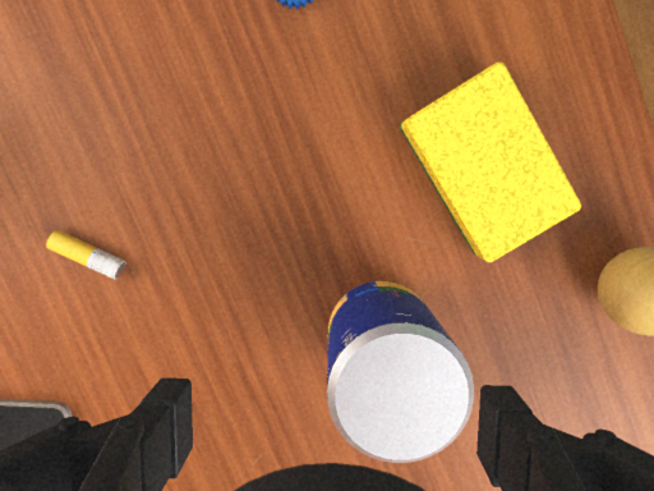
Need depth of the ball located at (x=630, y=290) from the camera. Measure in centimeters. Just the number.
30.3
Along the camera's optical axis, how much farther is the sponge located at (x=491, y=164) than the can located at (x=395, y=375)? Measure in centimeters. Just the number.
6.4
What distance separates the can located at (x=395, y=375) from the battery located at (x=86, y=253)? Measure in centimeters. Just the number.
22.4
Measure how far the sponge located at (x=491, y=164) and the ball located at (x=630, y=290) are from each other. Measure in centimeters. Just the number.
11.4
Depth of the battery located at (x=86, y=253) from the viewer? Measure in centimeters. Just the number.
33.6
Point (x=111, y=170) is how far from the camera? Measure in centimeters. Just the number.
34.2
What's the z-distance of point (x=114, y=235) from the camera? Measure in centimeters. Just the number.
34.8
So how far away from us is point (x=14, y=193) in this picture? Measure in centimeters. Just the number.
34.4
